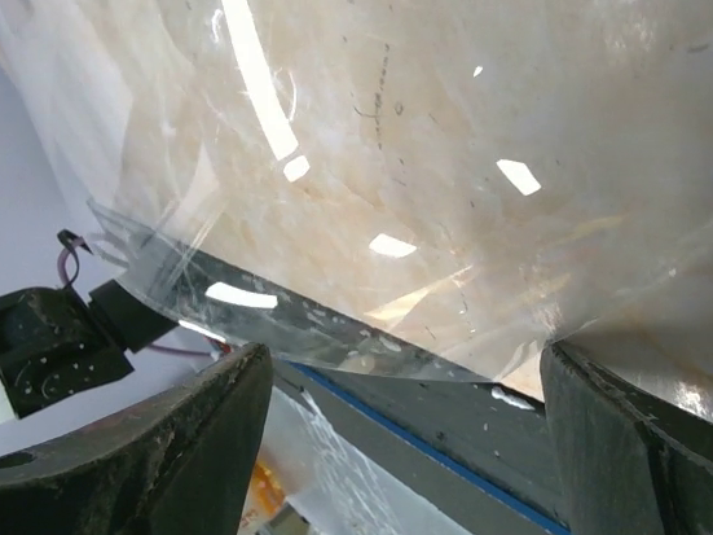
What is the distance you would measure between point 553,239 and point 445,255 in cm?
4.3

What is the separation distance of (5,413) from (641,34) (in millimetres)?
459

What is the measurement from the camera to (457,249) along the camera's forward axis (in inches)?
6.05

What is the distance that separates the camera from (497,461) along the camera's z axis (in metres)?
0.211

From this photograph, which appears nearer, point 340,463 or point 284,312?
point 284,312

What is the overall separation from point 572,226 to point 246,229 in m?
0.208

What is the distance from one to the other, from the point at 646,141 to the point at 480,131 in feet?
0.127

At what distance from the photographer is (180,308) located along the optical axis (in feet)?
1.515

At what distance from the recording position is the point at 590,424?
105mm

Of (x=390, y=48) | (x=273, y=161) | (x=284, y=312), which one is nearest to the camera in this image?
(x=390, y=48)

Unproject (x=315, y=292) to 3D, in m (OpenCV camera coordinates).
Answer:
(-0.019, 0.012, 0.267)

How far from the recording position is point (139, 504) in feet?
0.269

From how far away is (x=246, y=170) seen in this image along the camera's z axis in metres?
0.247

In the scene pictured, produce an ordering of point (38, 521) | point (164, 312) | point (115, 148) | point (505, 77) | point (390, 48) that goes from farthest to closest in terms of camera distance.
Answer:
point (164, 312) → point (115, 148) → point (390, 48) → point (505, 77) → point (38, 521)

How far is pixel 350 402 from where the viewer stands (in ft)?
1.012

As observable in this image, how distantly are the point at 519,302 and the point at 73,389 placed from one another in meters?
0.394

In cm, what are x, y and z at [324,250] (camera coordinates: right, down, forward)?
(-1.2, -0.7, 22.9)

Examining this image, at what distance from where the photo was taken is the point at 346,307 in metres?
0.246

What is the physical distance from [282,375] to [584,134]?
32.9 centimetres

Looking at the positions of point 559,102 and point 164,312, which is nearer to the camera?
point 559,102

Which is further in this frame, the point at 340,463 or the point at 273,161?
the point at 340,463

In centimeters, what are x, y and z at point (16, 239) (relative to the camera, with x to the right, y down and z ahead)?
(-40.3, -3.4, 71.4)

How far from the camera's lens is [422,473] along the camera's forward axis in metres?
0.274
